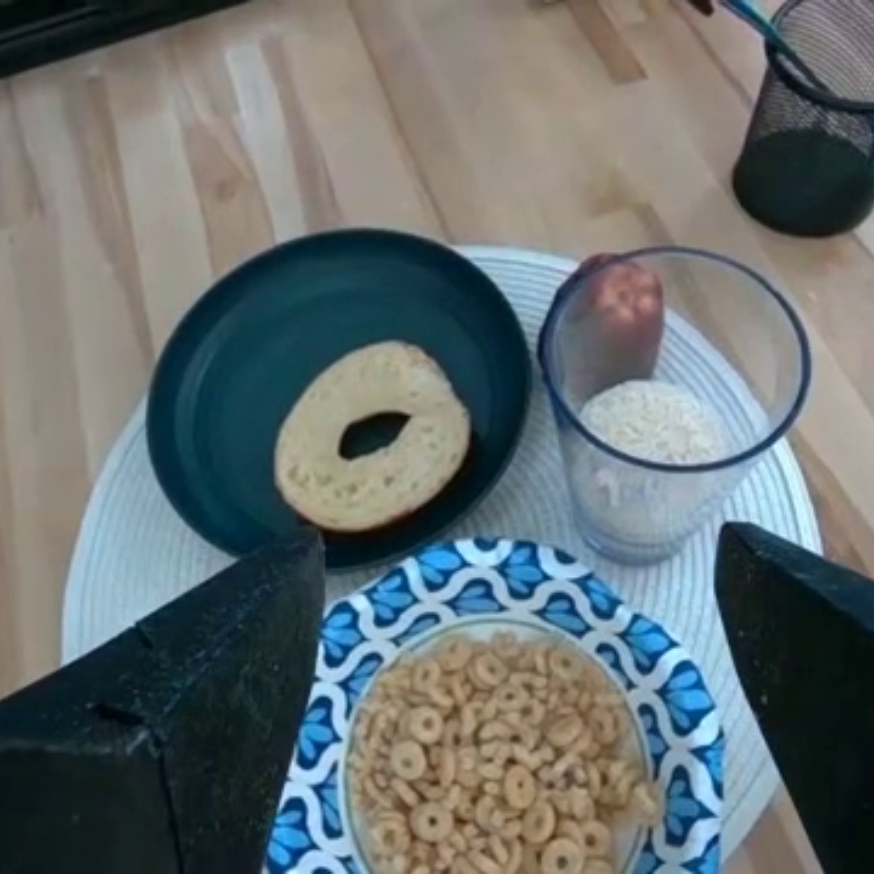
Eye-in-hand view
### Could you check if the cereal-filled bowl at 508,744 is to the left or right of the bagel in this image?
right

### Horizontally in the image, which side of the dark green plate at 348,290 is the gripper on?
right

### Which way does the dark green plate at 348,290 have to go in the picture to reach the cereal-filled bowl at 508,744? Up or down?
down

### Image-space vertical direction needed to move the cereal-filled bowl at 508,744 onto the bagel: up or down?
up

